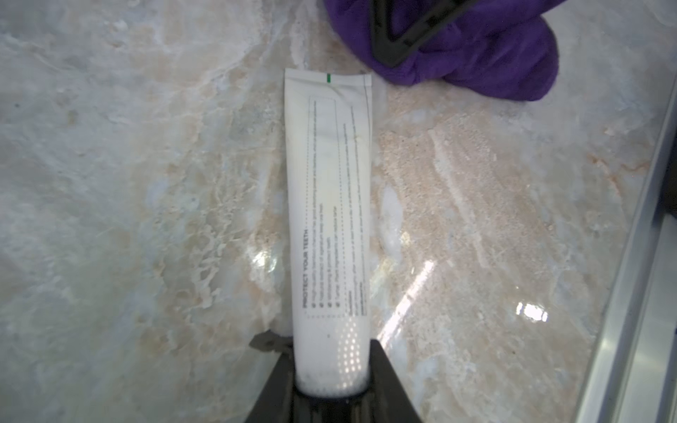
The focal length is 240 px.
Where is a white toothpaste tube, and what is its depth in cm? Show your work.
Location: (330, 205)
Opposite edges: (328, 74), (328, 397)
Span in pixels = 397 - 74 = 323 px
Real span ~ 13.9 cm
Depth = focal length * real span / span in pixels = 240 * 13.9 / 323 = 10.3 cm
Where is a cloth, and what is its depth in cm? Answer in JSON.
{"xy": [476, 48], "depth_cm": 13.1}
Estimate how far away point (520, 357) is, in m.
0.115
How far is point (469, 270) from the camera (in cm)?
12.2
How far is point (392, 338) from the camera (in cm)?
10.7
